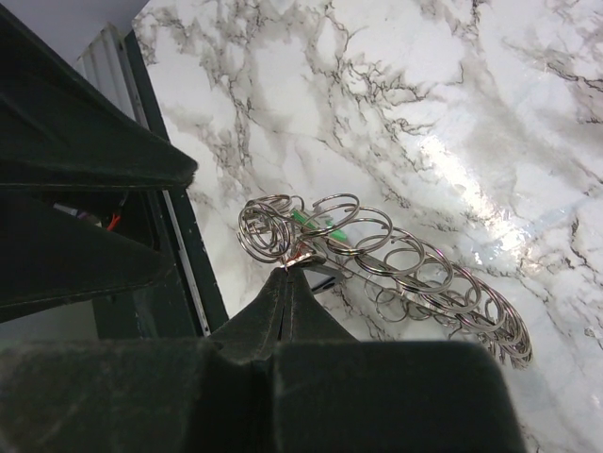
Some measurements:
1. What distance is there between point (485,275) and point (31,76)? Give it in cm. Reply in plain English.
Looks like 23.6 cm.
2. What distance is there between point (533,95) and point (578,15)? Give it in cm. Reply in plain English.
Looks like 5.6 cm.
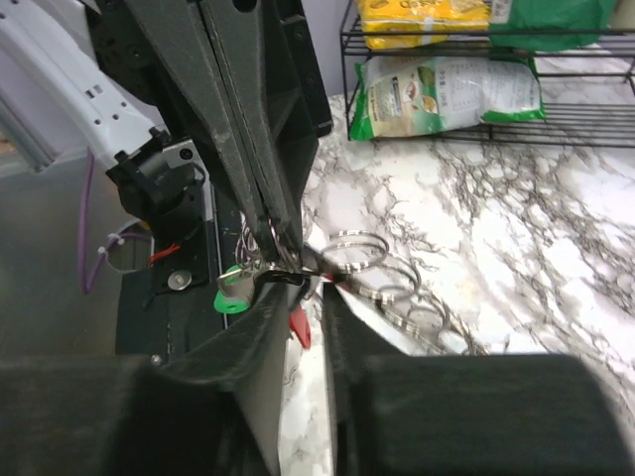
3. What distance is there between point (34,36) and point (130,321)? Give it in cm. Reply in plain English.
Looks like 30.5 cm.
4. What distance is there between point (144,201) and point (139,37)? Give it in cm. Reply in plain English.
Looks like 32.6 cm.
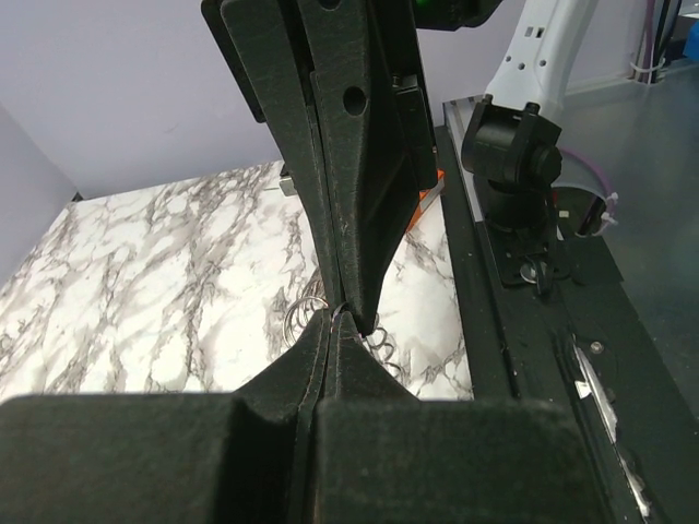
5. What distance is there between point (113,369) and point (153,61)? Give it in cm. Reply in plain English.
Looks like 48.2 cm.
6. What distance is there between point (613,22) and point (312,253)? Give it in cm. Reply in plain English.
Looks like 54.4 cm.
